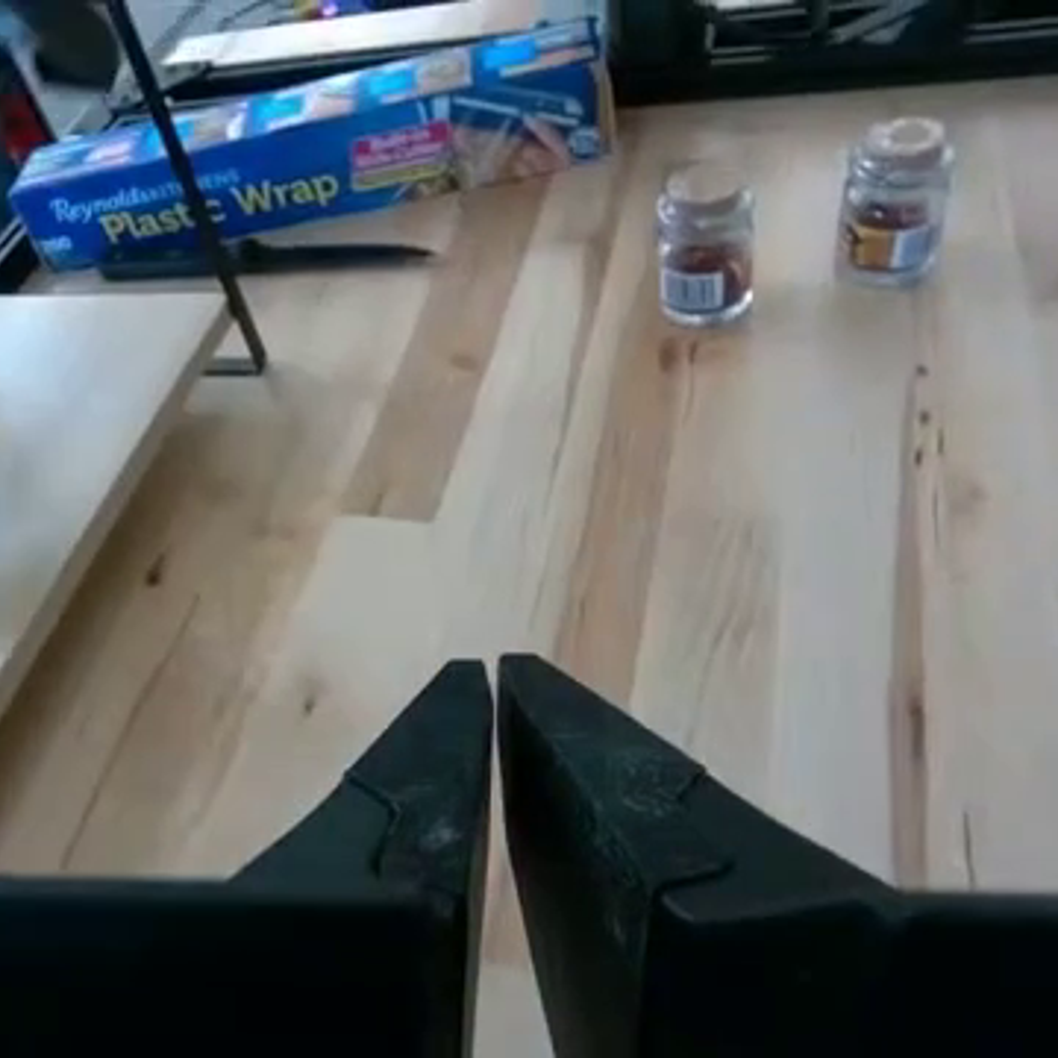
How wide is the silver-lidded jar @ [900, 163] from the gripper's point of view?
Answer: Roughly 40 mm.
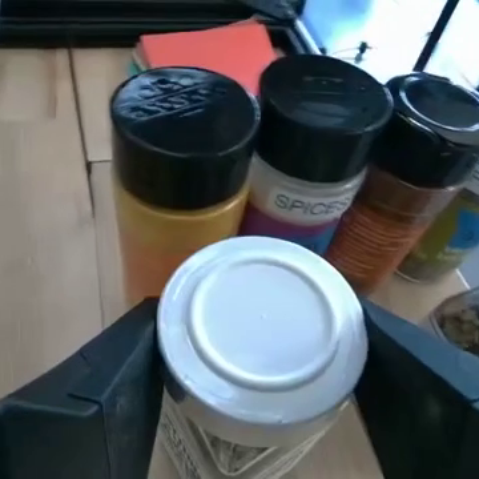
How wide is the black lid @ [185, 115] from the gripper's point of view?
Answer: Roughly 39 mm.
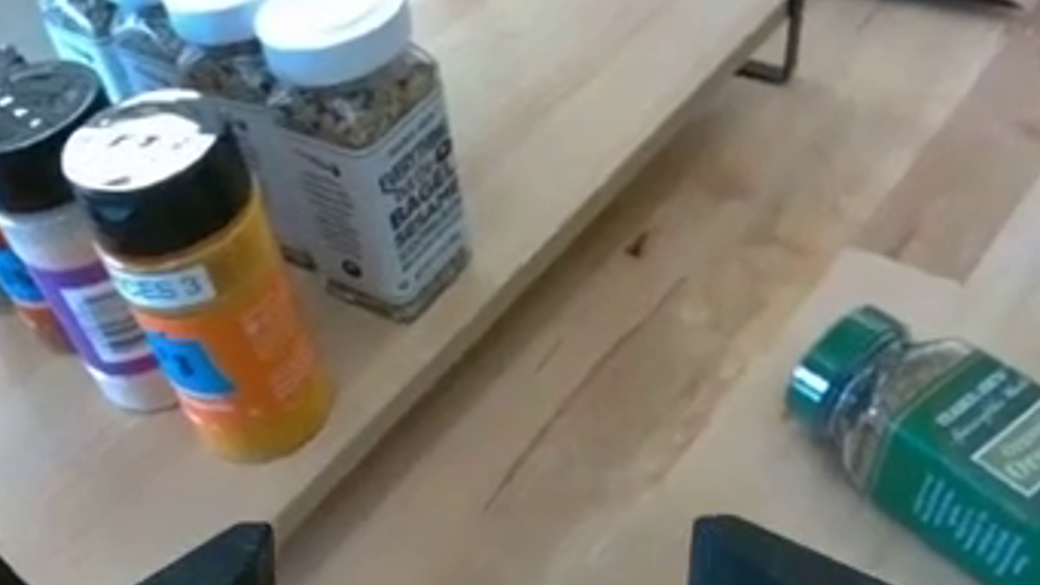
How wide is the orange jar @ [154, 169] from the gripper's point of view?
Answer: Roughly 43 mm.
